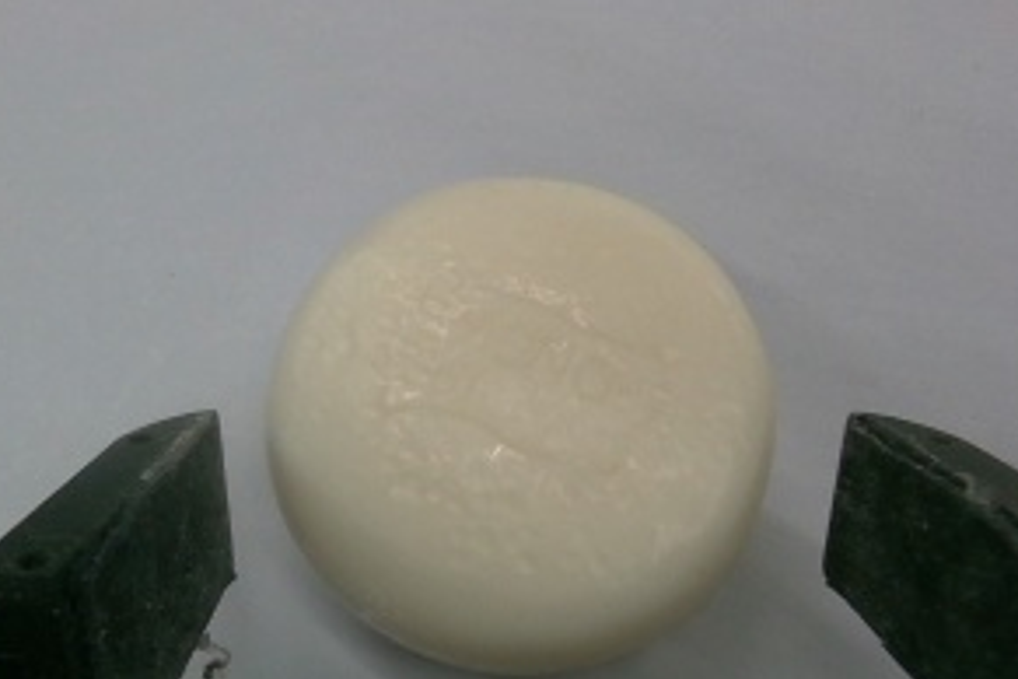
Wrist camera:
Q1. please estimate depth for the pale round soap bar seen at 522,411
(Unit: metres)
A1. About 0.090 metres from the camera.

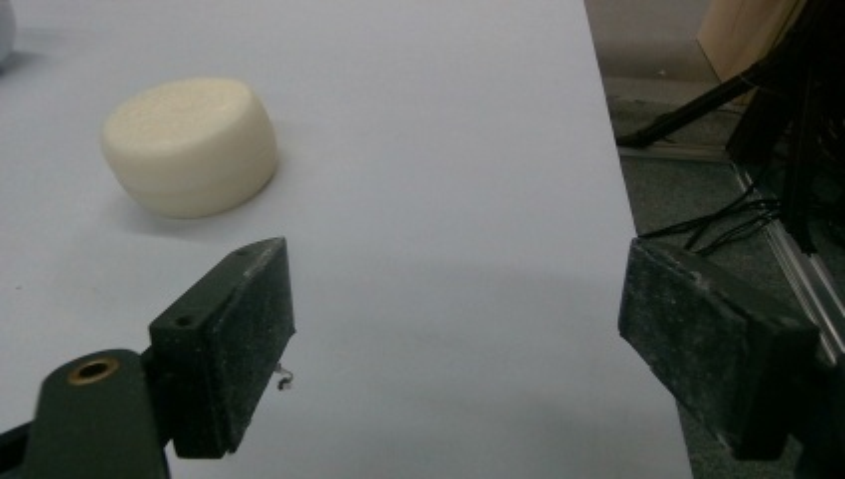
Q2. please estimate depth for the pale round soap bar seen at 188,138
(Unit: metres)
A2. About 0.163 metres from the camera.

